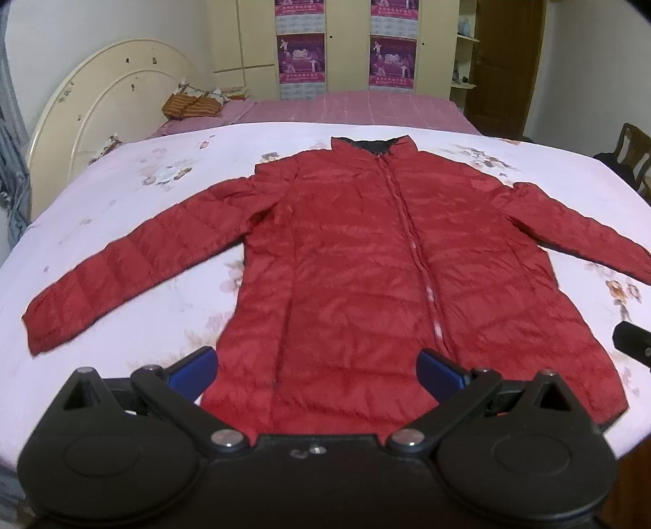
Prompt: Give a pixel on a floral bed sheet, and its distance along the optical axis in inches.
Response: [133, 196], 20.3 inches

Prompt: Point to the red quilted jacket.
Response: [359, 262]

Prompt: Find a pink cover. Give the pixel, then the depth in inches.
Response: [346, 107], 63.6 inches

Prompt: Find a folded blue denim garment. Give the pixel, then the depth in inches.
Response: no folded blue denim garment in view

